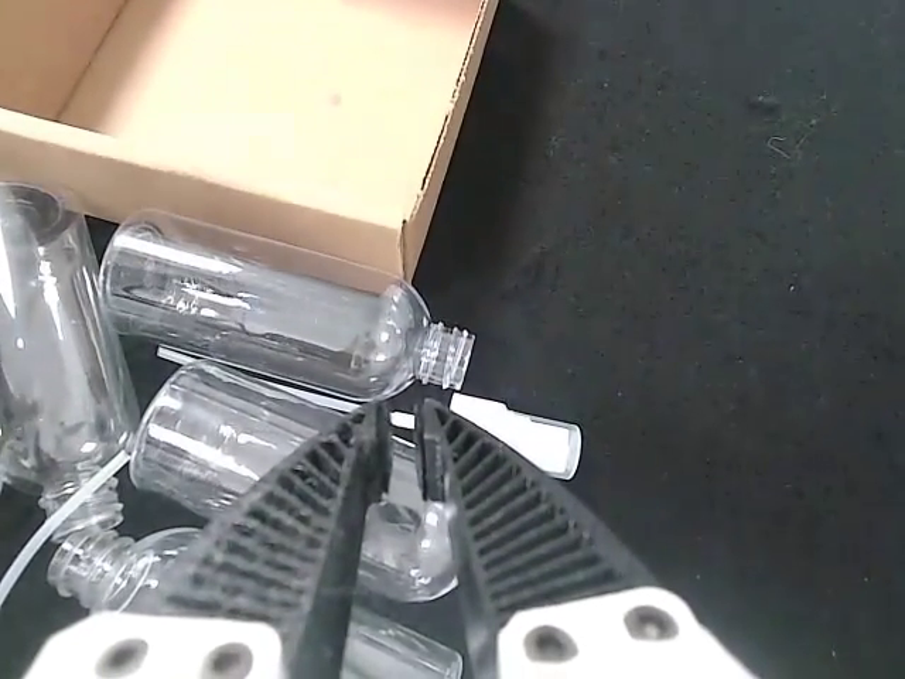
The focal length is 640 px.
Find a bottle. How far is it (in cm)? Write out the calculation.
Pixel: (243, 300)
Opposite edges: (103, 259), (467, 366)
Size in pixels = √((467 - 103)² + (366 - 259)²) = 379 px
Physical size ≈ 10.7 cm
Distance = focal length × physical size / size in pixels = 640 × 10.7 / 379 = 18.1 cm
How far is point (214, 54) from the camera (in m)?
0.262
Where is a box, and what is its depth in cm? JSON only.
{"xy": [287, 120], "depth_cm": 25.3}
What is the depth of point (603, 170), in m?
0.249
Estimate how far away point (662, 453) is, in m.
0.212
